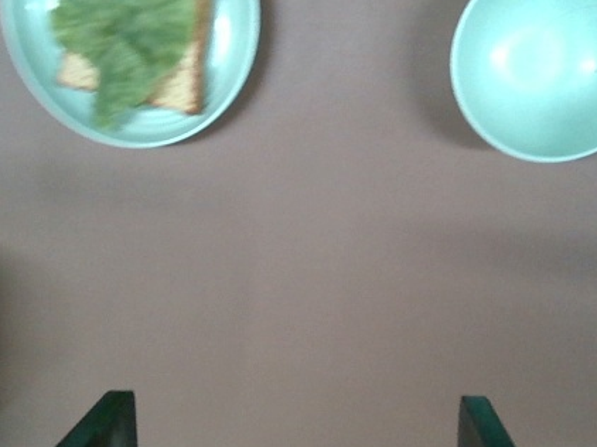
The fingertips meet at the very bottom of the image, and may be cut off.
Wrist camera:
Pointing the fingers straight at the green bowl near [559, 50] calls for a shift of one hundred seventy-three millimetres right and one hundred sixty-three millimetres up.
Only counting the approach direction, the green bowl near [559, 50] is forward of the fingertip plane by two hundred forty-five millimetres.
